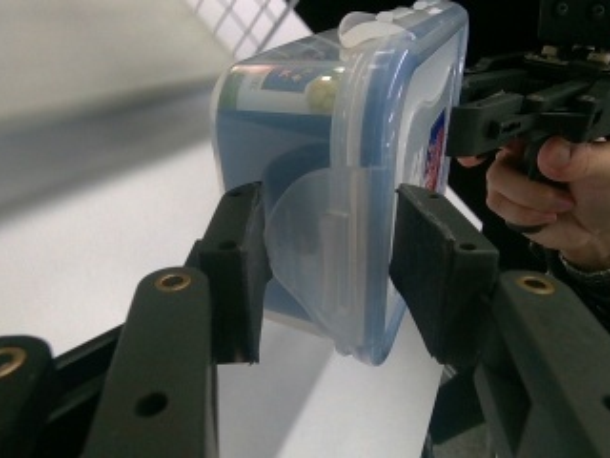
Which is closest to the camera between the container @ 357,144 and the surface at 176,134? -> container @ 357,144
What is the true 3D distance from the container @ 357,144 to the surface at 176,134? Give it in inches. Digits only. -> 8.8
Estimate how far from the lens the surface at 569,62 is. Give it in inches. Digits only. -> 9.0
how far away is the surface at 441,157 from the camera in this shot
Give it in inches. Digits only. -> 7.5
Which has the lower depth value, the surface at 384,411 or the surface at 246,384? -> surface at 246,384
